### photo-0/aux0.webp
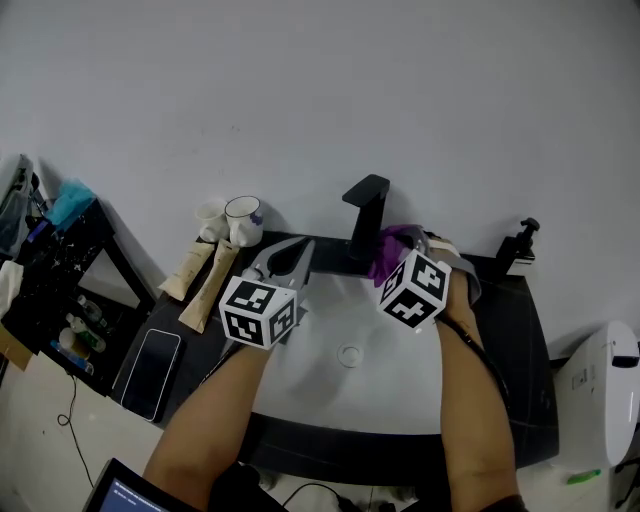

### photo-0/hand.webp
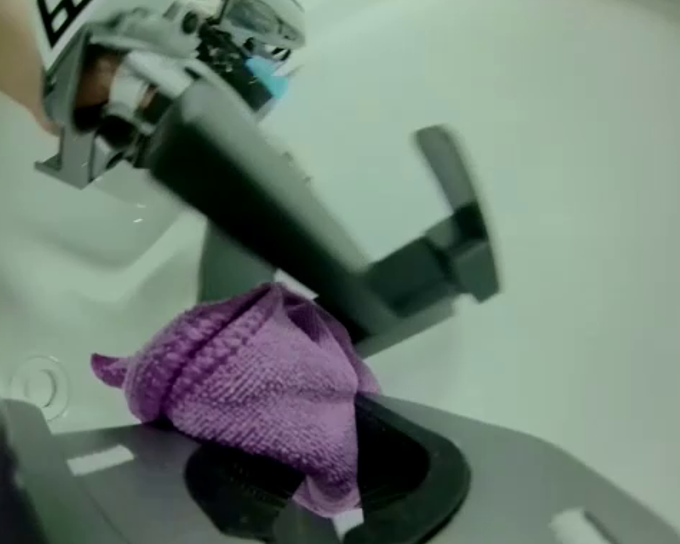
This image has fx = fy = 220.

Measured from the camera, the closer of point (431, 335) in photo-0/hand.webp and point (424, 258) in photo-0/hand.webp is point (424, 258) in photo-0/hand.webp.
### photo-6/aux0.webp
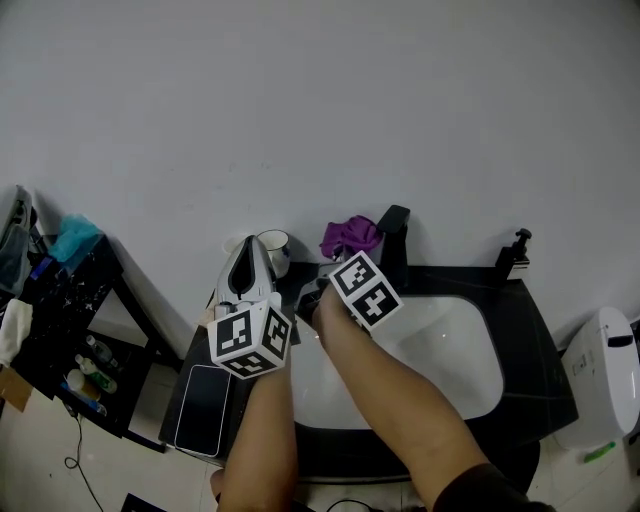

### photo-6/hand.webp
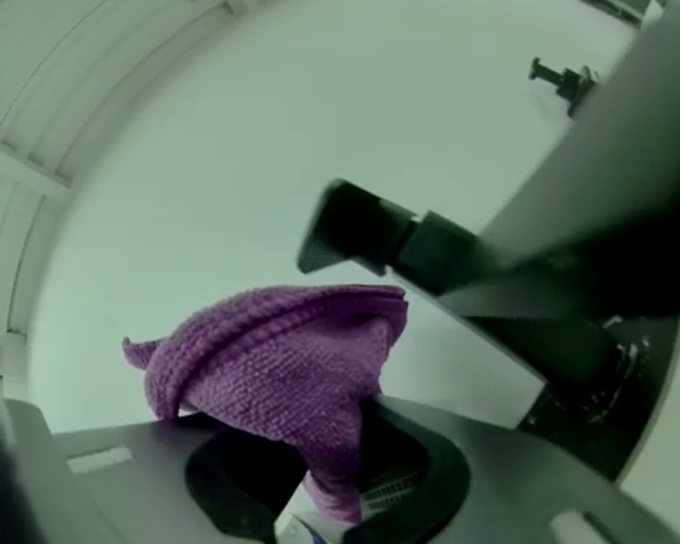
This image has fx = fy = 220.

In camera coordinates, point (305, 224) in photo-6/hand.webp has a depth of 221 mm.
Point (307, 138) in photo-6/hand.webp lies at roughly 263 mm from the camera.
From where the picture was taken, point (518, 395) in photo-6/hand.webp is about 136 mm away.
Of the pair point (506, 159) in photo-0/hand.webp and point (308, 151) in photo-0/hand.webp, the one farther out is point (308, 151) in photo-0/hand.webp.
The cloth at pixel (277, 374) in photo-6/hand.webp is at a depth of 65 mm.
